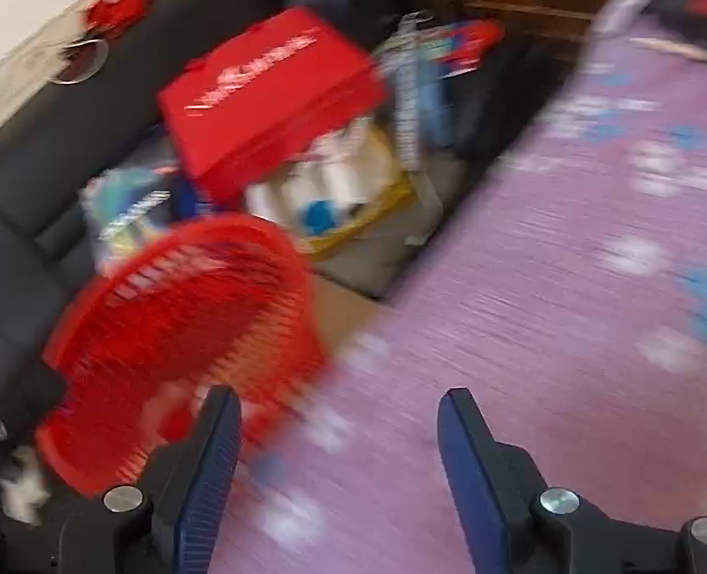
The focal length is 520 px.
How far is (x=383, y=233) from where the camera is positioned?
770 millimetres

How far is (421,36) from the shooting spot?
1.016 meters

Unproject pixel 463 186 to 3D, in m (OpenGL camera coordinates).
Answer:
(0.177, 0.159, -0.810)

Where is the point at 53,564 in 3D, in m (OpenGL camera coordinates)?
(-0.045, -0.043, -0.061)

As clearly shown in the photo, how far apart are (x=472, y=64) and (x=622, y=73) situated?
0.604 metres

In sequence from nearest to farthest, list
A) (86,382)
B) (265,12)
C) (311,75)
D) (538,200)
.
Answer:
(538,200) < (86,382) < (311,75) < (265,12)

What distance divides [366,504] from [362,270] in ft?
1.848

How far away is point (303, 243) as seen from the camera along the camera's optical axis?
79.5cm

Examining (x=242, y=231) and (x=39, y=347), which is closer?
(x=242, y=231)

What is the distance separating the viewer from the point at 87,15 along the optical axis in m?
1.042

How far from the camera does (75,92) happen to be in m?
0.947

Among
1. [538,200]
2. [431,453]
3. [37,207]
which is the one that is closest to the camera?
[431,453]

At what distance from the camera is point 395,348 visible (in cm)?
26.1

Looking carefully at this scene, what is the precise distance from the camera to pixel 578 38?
871mm

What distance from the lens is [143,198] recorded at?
892mm

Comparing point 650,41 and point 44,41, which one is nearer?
point 650,41

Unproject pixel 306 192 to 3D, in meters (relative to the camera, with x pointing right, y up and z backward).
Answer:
(-0.077, 0.154, -0.845)

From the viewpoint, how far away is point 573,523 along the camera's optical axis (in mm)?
72

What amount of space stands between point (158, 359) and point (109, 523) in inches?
13.14

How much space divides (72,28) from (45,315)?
0.717 metres

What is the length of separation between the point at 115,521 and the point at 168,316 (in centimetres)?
34.1

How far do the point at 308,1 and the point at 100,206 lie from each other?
614 mm

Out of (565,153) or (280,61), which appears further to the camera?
(280,61)
